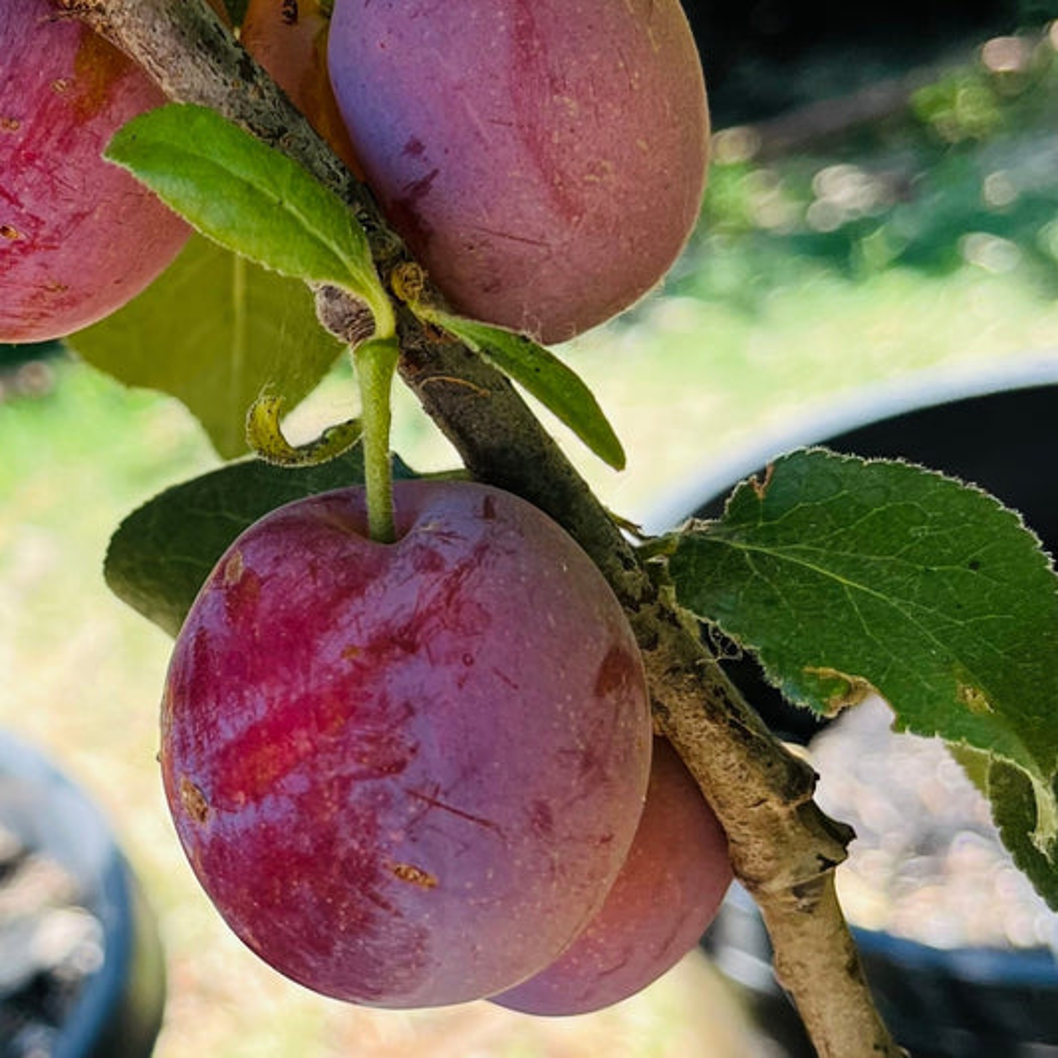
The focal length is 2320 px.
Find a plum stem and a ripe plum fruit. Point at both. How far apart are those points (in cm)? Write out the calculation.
Plum stem: pixel (378, 431), depth ≈ 21.7 cm
Ripe plum fruit: pixel (407, 743), depth ≈ 21.1 cm
Difference in the image plane ≈ 2.9 cm
Depth difference = 21.7 − 21.1 = 0.6 cm
Straight-line distance = √(difference in the image plane² + depth difference²) = √(2.9² + 0.6²) = 3.0 cm
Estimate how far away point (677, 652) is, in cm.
24.8
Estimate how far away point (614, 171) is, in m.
0.226
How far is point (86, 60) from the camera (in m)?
0.222
